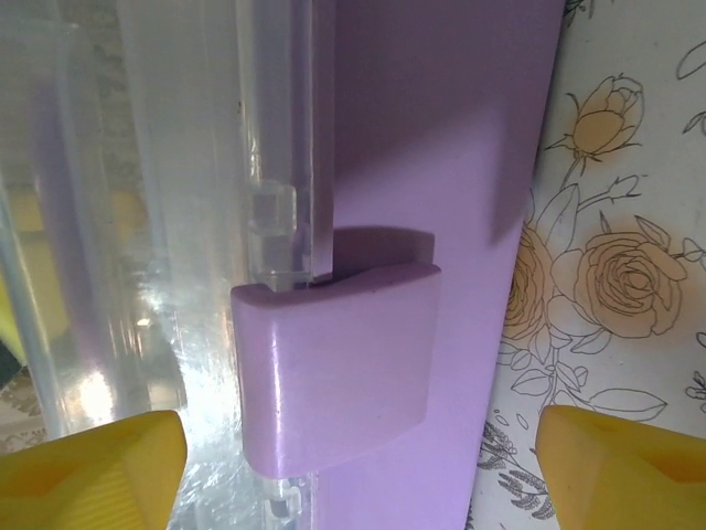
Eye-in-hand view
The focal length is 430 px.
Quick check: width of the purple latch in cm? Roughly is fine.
4 cm.

